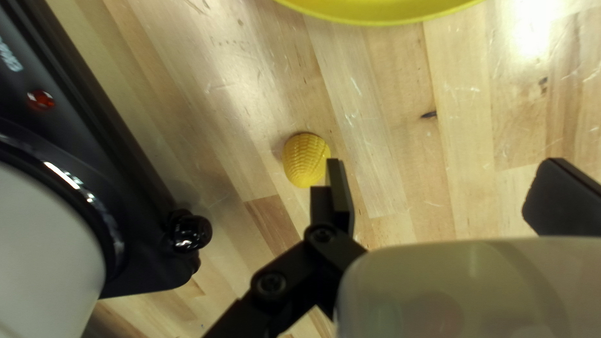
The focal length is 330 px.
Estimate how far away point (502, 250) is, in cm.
7.6
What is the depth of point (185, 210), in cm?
28.5
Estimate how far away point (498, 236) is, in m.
0.30
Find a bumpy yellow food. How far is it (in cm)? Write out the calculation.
Position in the image: (304, 159)
Opposite edges: (296, 186), (312, 133)
Size in pixels = √((312 − 296)² + (186 − 133)²) = 55 px
Real size ≈ 4.3 cm
Distance from the camera = focal length × real size / size in pixels = 330 × 4.3 / 55 = 25.8 cm
